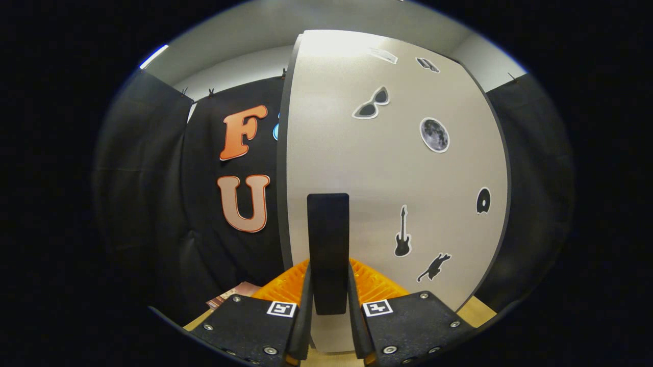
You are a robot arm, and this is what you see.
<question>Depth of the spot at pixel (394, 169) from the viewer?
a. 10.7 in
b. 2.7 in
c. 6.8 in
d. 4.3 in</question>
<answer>c.</answer>
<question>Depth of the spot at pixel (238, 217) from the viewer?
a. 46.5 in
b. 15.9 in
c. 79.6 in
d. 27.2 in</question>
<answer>d.</answer>
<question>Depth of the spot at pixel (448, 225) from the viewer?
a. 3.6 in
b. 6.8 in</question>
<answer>b.</answer>
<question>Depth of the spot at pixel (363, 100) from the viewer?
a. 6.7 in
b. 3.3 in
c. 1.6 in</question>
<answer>a.</answer>
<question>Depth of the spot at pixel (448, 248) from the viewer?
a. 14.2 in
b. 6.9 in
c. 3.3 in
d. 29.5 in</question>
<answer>b.</answer>
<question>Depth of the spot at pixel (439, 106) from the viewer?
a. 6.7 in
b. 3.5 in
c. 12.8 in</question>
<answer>a.</answer>
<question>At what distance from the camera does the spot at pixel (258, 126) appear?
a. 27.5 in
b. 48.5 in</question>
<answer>a.</answer>
